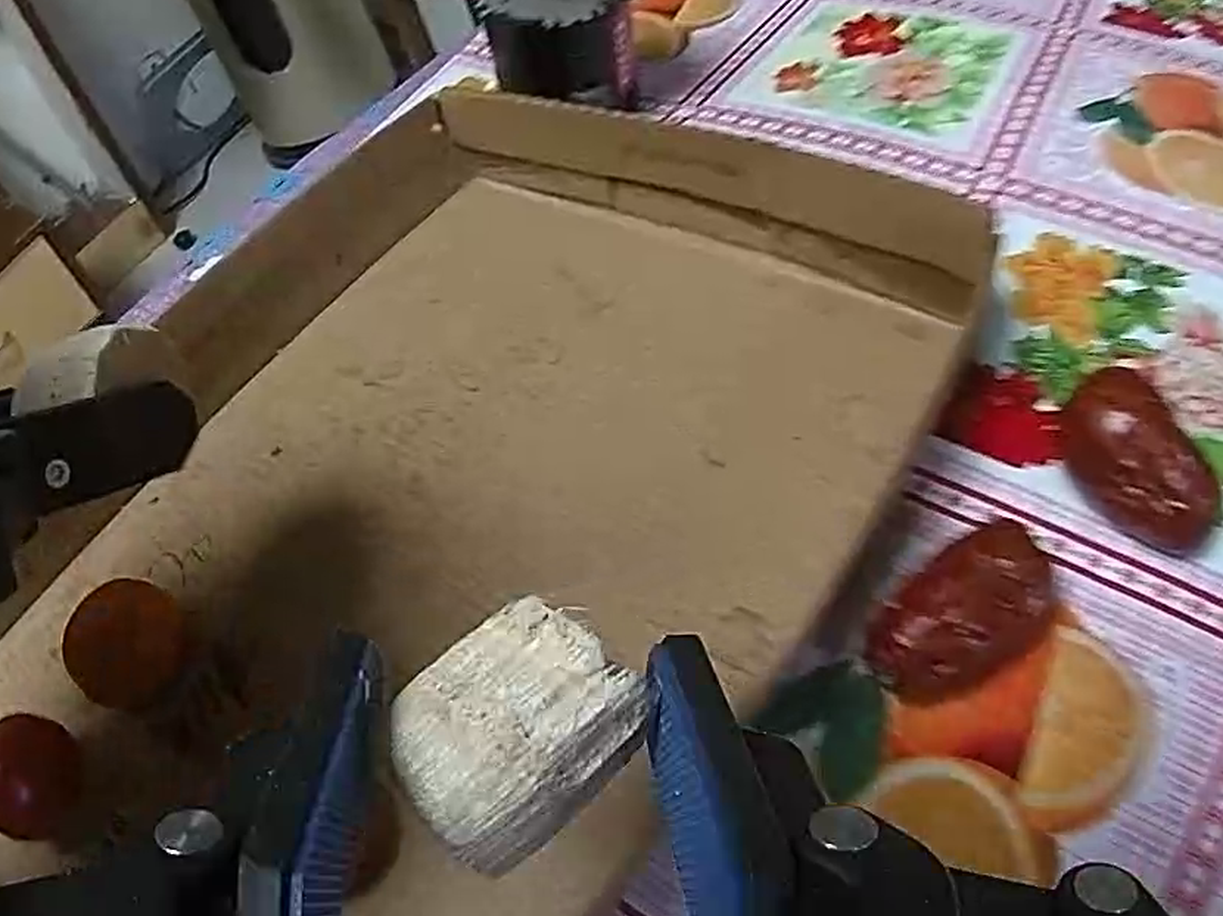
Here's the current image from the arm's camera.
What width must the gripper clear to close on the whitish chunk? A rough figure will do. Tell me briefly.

The whitish chunk: about 0.03 m.

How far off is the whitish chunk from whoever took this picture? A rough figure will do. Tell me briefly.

I'd say 0.10 m.

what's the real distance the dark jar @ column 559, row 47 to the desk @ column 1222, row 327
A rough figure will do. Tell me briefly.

Straight line: 0.24 m.

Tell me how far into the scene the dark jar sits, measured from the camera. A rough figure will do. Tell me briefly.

About 0.31 m.

